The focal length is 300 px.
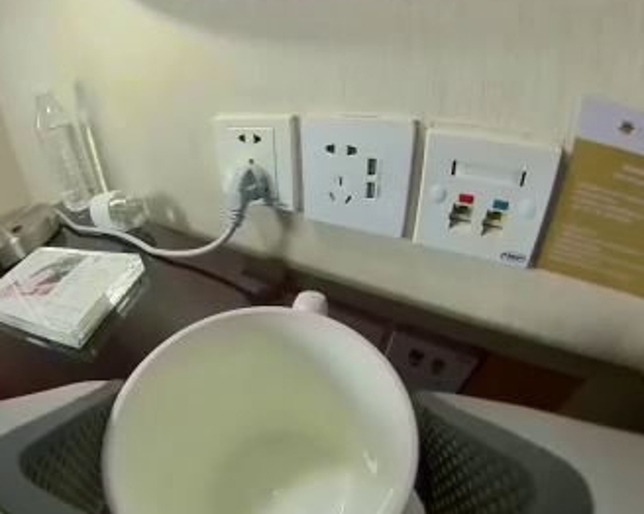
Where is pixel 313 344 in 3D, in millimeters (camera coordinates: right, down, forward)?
(-2, 26, 88)

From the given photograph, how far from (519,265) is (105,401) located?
0.813ft

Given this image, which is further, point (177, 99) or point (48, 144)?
point (48, 144)

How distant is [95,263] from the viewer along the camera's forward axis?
0.26 metres

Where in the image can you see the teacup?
[256, 452]

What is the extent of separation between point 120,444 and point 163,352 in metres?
0.03

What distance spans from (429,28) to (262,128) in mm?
150

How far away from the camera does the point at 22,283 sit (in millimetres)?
224

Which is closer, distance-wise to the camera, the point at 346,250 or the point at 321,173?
the point at 321,173

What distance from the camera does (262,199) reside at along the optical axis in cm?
27.5

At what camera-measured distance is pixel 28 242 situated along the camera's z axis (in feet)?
0.97

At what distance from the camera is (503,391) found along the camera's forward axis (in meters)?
0.19

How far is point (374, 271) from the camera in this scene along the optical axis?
0.883 ft

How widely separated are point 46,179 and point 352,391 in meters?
0.93

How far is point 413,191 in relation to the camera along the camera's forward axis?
0.700 ft

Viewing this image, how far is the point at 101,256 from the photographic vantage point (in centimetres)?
27.1

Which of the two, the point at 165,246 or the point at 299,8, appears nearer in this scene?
the point at 299,8

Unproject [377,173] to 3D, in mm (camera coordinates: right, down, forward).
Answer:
(43, -61, 217)
